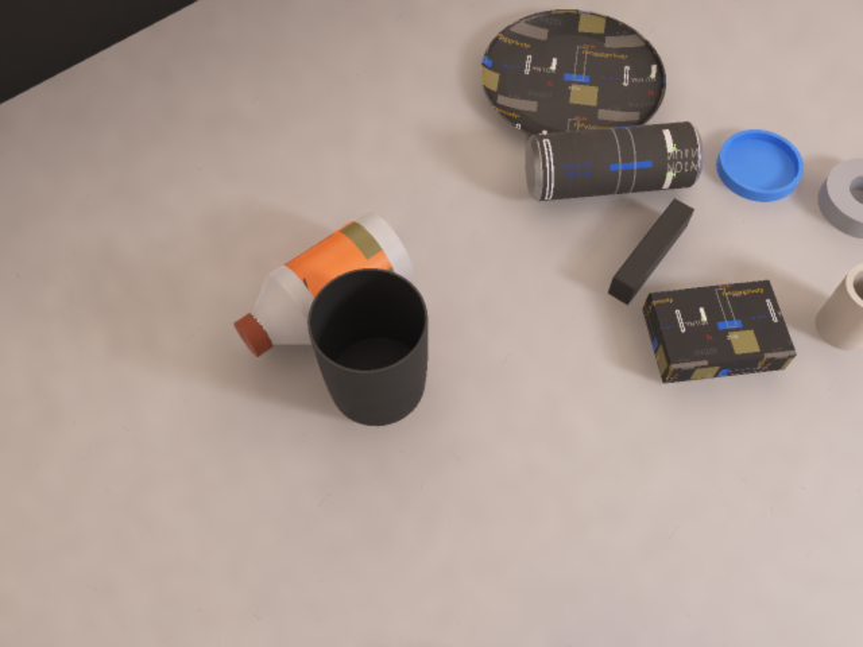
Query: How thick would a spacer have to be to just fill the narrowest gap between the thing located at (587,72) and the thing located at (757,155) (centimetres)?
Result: 6.3
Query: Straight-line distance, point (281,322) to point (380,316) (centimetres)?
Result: 7.1
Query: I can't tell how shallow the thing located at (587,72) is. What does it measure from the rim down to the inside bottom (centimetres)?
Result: 0.9
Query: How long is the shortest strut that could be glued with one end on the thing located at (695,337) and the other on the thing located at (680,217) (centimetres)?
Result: 1.1
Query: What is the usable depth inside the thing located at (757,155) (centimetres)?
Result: 0.9
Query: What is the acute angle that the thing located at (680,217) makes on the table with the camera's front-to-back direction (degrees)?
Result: 38
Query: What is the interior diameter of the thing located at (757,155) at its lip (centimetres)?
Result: 6.1
